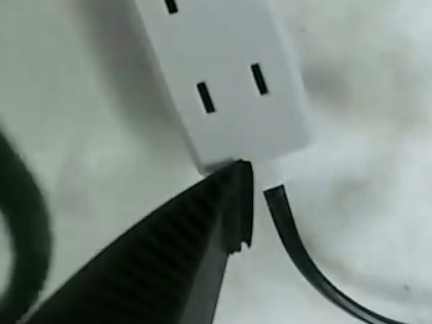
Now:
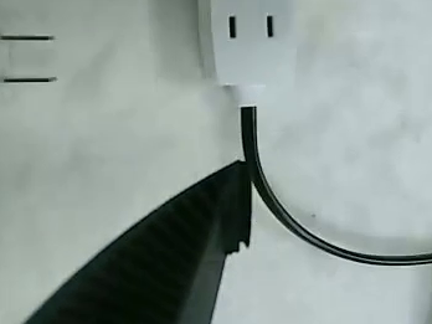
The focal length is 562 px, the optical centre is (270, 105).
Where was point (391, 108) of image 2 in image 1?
out of view
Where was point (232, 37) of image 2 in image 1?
[210, 112]
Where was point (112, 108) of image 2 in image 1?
[99, 226]
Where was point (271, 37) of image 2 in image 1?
[265, 94]
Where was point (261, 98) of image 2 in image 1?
[290, 156]
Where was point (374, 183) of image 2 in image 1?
out of view
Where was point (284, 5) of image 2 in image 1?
[271, 39]
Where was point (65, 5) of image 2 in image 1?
out of view
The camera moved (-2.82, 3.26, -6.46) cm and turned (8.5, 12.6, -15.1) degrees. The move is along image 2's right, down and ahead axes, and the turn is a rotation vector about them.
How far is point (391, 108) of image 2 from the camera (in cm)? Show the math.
Match in image 1: out of view, so can't triangulate
Depth by eye ≈ 21.2 cm
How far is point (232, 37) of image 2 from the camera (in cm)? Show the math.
Match in image 1: (210, 112)
Lens distortion: small
Corrected for the turn = (210, 112) rotated by (-8.5, -12.6, 15.1) degrees = (69, 164)
Parallax in x = 69 − 232 = -163 px
Pixels from centre = 69 − 270 = -201 px
Depth = (focal length × move right − pixels from centre × move ahead) ÷ parallax = (562 × (-2.82) − (-201) × (-6.46)) ÷ (-163) = (-1584.84 − 1298.46) ÷ (-163) = -2883.3 ÷ (-163) = 17.7 cm
